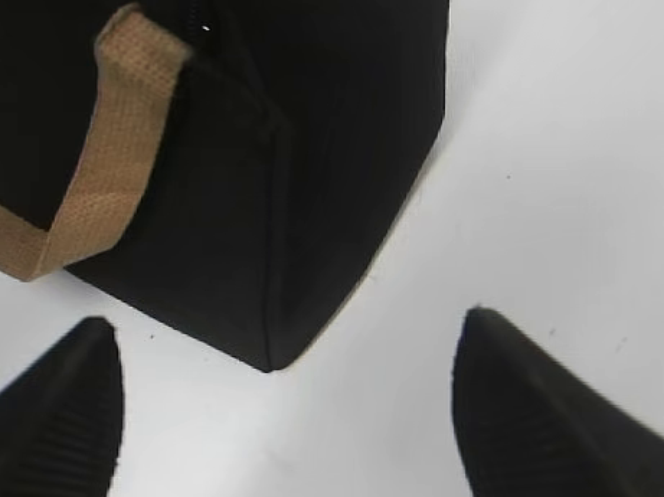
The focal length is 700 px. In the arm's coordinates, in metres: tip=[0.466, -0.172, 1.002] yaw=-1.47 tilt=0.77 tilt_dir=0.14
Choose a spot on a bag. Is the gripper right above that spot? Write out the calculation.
Bag: at (173, 103)
Going straight down, the gripper lands at: (304, 440)
Error right in the picture ~ -0.032 m
Error up in the picture ~ 0.081 m
Picture right, in the arm's axes = (cos(yaw), sin(yaw)) = (cos(-1.47), sin(-1.47)) = (0.101, -0.995)
Picture up, in the arm's axes = (-sin(yaw), cos(yaw)) = (0.995, 0.101)
Move = error right * picture right + error up * picture up = -0.032 * (0.101, -0.995) + 0.081 * (0.995, 0.101) = (0.077, 0.040) m
Target = tip + move = (0.466, -0.172) + (0.077, 0.040) = (0.543, -0.132) m
Length of the move = sqrt(0.077**2 + 0.040**2) = 0.087 m
Lined up (within 0.02 m)? 0.087 >= 0.02, so no
